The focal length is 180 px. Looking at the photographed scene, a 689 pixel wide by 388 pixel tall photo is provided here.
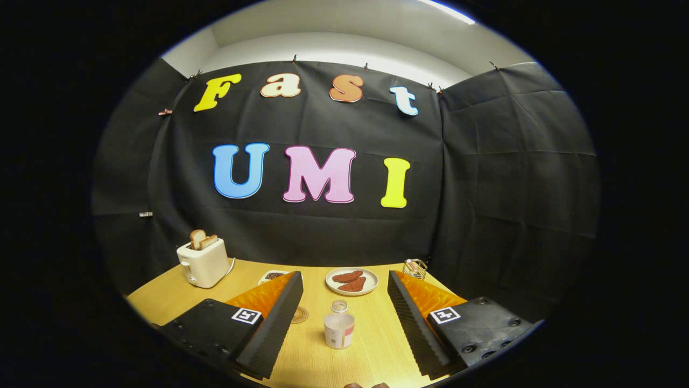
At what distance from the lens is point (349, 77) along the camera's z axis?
2.764ft

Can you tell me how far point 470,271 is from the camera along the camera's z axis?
2.449 feet

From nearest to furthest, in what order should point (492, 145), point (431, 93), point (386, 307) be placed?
point (386, 307) → point (492, 145) → point (431, 93)

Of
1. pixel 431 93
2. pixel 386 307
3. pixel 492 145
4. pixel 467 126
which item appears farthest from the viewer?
pixel 431 93

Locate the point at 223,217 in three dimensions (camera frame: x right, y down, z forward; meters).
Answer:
(-0.644, 0.099, 0.736)

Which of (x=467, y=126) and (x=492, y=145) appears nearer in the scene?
(x=492, y=145)

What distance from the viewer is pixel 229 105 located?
695mm

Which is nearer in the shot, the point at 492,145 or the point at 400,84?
the point at 492,145

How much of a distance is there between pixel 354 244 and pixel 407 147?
0.684 metres

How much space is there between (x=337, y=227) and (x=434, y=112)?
1.082m

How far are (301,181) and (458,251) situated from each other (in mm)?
979

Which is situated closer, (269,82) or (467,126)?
(269,82)

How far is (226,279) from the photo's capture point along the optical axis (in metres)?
0.507

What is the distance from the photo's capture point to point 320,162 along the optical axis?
833 millimetres

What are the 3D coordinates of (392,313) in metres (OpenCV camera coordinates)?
(0.129, 0.387, 0.414)

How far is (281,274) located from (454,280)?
3.139ft

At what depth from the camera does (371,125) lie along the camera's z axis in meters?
0.884

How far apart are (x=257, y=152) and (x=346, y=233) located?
651mm

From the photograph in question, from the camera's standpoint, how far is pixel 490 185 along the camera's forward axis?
0.720 m

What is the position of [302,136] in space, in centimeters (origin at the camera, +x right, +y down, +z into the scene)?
(-23.0, -37.2, 80.8)

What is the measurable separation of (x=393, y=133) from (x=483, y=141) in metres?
0.555

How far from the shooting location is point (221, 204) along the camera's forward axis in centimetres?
73.2

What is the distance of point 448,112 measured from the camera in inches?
37.39
